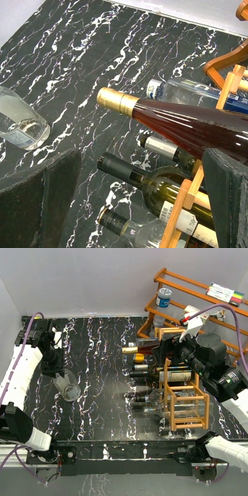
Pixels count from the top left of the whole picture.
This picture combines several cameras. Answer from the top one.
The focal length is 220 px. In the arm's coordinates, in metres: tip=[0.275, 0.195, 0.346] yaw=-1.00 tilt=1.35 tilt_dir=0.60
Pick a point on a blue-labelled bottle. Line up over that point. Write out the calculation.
Blue-labelled bottle: pixel (193, 93)
Going straight down, the gripper lands at: (164, 193)
Offset right in the picture ≈ 0.049 m
Offset up in the picture ≈ 0.149 m
Picture right, in the arm's axes = (cos(yaw), sin(yaw)) = (cos(-1.00), sin(-1.00)) = (0.540, -0.841)
Picture up, in the arm's axes = (-sin(yaw), cos(yaw)) = (0.841, 0.540)
Move = offset right × picture right + offset up × picture up = 0.049 × (0.540, -0.841) + 0.149 × (0.841, 0.540) = (0.152, 0.039) m
Target = tip + move = (0.275, 0.195) + (0.152, 0.039) = (0.427, 0.234) m
Distance to move = √(0.152² + 0.039²) = 0.157 m
Lined up before the move (within 0.02 m)? 0.157 ≥ 0.02, so no
